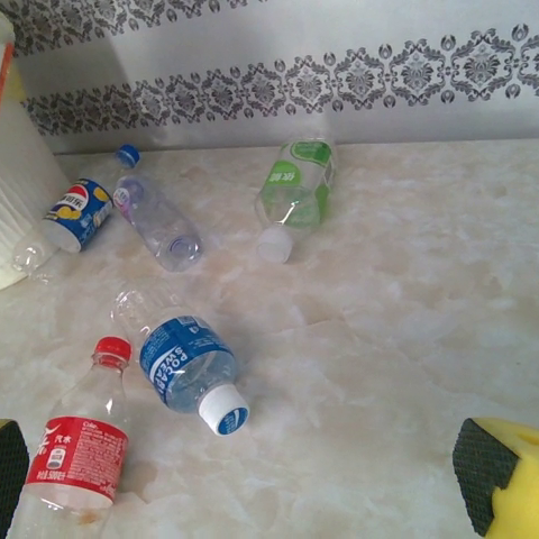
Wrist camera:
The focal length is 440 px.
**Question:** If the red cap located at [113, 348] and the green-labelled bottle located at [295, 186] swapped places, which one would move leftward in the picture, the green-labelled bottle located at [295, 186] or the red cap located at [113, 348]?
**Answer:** the green-labelled bottle

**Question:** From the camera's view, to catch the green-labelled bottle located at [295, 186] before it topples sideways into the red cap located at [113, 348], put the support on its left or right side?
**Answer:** left

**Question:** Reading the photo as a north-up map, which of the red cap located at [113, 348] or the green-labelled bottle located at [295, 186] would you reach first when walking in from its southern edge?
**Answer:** the red cap

